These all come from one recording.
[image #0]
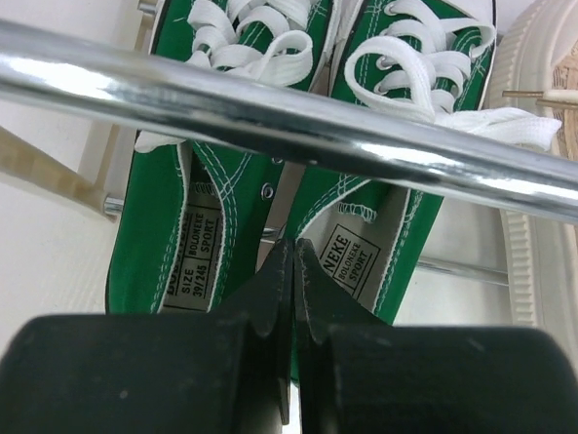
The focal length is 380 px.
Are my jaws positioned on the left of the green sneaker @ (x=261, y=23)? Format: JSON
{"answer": false}
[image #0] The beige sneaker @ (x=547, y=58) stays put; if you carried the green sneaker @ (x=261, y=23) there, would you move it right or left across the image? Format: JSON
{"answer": "right"}
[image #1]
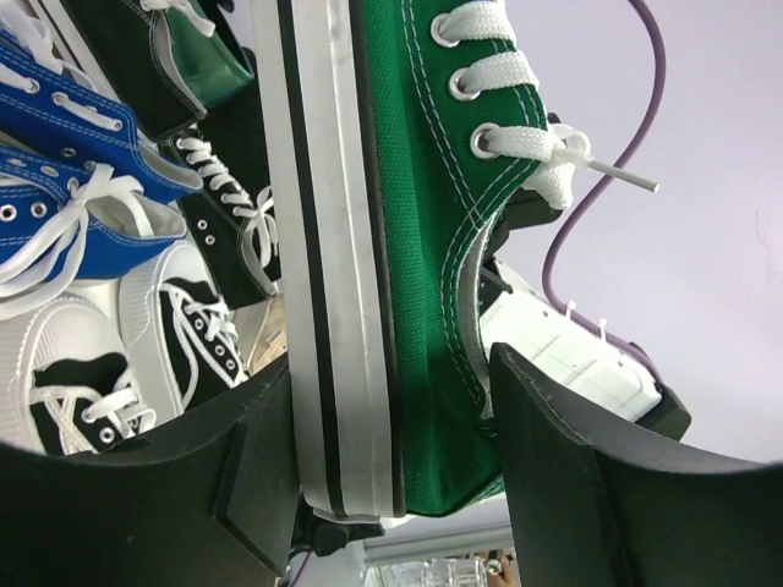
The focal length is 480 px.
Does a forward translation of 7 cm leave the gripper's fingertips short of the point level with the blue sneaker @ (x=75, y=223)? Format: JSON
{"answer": true}
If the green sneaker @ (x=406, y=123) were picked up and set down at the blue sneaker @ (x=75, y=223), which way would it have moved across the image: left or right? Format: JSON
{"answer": "left"}
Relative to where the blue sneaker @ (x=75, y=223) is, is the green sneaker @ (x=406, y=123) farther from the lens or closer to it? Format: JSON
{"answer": "closer"}
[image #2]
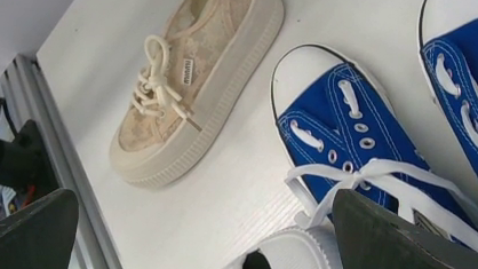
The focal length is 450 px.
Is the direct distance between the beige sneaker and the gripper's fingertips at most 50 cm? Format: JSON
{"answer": true}
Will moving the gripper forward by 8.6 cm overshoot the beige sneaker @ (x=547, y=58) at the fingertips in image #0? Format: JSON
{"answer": false}
